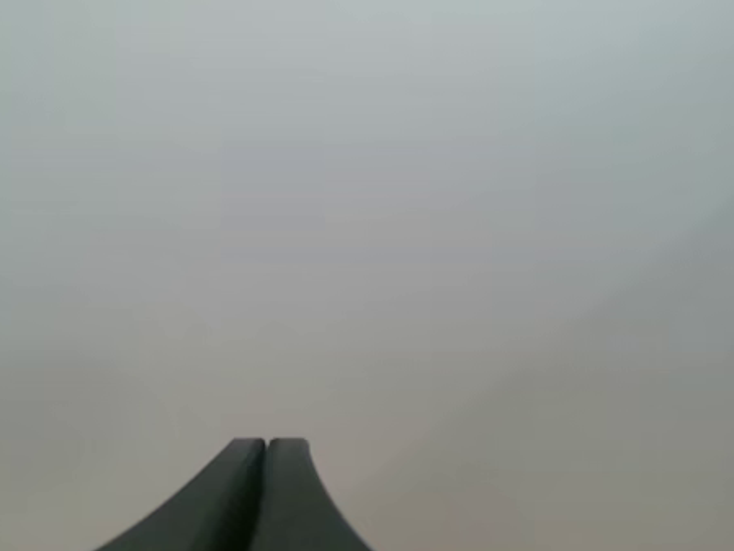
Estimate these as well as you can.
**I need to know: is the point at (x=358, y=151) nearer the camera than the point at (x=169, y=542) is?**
no

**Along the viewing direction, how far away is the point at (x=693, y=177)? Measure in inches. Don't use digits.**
twenty-two inches

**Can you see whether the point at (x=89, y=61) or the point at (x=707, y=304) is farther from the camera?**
the point at (x=707, y=304)

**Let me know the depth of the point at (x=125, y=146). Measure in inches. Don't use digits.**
nineteen inches

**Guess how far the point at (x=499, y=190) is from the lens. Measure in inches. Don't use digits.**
twenty-one inches

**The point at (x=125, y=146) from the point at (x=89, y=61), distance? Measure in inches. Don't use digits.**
three inches

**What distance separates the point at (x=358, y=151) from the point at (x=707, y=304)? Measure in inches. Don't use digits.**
thirteen inches

